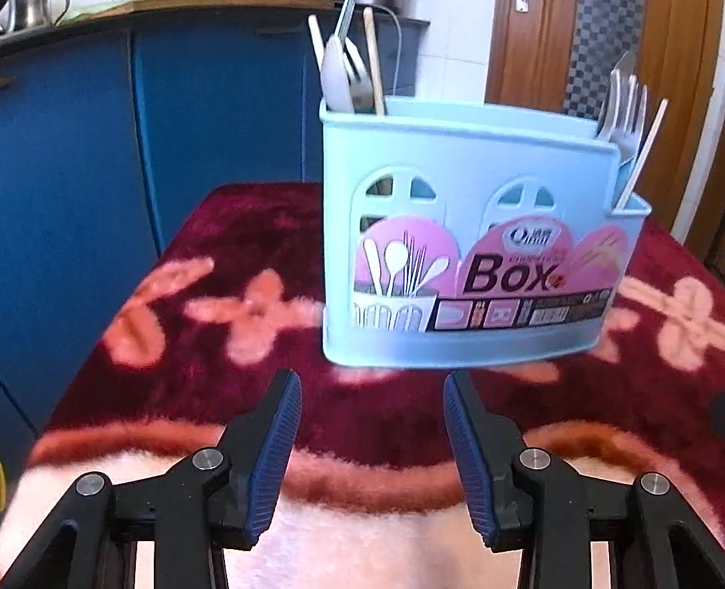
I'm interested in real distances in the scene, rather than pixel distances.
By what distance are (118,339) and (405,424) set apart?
0.190 metres

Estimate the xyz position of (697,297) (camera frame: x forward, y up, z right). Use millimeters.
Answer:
(301, -8, 323)

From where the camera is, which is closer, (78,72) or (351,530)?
(351,530)

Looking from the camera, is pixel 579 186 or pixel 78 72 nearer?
pixel 579 186

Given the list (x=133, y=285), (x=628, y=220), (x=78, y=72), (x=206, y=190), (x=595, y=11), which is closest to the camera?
(x=628, y=220)

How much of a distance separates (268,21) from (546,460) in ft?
2.951

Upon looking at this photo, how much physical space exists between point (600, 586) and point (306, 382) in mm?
183

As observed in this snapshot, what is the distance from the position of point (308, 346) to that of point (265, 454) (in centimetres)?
16.5

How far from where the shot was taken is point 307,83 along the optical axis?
913mm

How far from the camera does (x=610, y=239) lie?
7.91 inches

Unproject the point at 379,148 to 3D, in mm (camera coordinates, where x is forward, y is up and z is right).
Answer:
(168, 62, 7)

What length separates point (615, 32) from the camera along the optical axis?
40.42 inches

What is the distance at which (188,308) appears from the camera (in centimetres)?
27.3

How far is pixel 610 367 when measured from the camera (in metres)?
0.232

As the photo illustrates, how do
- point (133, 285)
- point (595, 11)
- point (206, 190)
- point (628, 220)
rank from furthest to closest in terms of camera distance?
point (595, 11)
point (206, 190)
point (133, 285)
point (628, 220)

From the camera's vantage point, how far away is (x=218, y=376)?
0.723ft

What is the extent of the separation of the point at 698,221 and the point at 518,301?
4.709 ft

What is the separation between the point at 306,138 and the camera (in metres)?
0.999

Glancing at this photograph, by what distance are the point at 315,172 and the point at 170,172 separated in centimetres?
50.5

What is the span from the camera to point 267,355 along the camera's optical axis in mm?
240

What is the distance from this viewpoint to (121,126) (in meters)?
0.528

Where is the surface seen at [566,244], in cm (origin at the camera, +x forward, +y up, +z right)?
(19.4, 2.5, 10.6)
